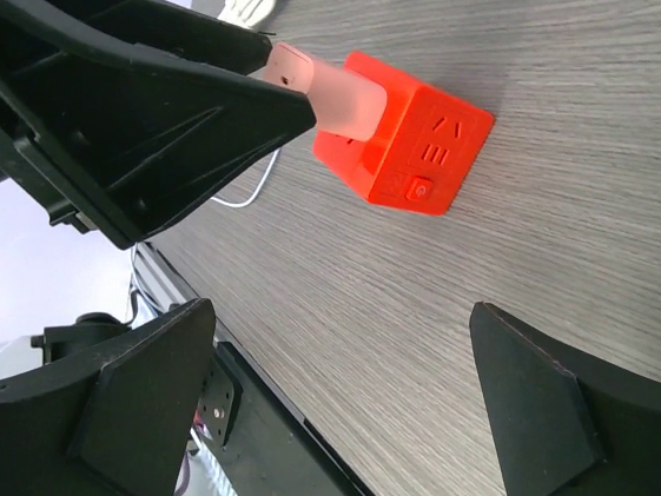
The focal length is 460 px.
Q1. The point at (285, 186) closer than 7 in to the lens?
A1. no

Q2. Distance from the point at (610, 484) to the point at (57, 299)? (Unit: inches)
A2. My estimate is 30 in.

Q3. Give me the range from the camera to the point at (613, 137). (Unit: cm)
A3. That's 19 cm.

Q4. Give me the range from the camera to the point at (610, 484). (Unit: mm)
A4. The camera is 68 mm from the point at (610, 484).

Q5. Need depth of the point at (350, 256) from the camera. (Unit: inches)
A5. The point at (350, 256) sits about 12 in away.

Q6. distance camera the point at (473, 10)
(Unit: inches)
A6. Roughly 10 in.

